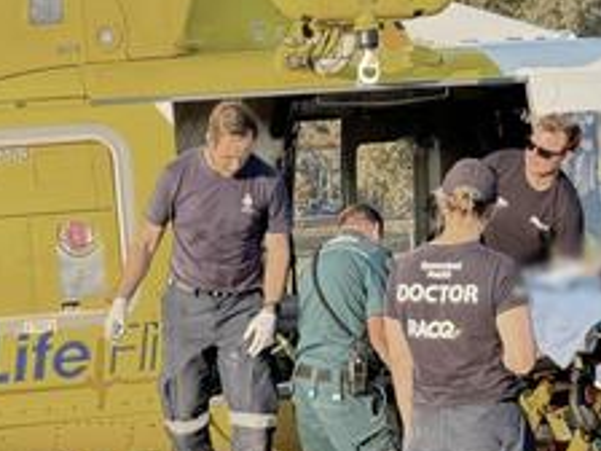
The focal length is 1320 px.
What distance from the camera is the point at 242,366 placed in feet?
17.8

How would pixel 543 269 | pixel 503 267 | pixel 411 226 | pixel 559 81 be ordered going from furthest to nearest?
pixel 411 226
pixel 559 81
pixel 543 269
pixel 503 267

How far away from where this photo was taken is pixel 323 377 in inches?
200

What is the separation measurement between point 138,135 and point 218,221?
2.16ft

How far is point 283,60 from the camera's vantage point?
5.82 m

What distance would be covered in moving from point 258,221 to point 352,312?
2.17ft

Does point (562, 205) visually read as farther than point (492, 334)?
Yes

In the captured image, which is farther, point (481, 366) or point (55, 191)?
point (55, 191)

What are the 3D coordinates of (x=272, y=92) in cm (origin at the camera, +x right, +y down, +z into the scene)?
(-12, -58, 576)

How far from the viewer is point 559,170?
5.78 m

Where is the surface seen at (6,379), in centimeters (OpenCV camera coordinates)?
(-126, 66, 571)

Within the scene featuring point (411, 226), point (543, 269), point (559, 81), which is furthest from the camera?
point (411, 226)

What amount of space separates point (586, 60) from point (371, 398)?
2070 millimetres

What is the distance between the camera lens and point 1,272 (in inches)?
223

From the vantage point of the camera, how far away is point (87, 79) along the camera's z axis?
5.85 m

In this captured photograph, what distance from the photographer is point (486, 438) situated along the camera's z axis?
163 inches

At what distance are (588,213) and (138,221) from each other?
7.08ft

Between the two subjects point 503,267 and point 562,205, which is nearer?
point 503,267

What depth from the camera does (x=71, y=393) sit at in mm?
5790

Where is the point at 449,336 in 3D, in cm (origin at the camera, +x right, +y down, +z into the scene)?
(46, 34, 413)

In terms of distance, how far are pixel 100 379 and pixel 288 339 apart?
2.75 feet

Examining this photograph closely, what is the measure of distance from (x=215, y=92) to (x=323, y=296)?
1.20 meters

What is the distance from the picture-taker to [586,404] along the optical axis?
5.26m
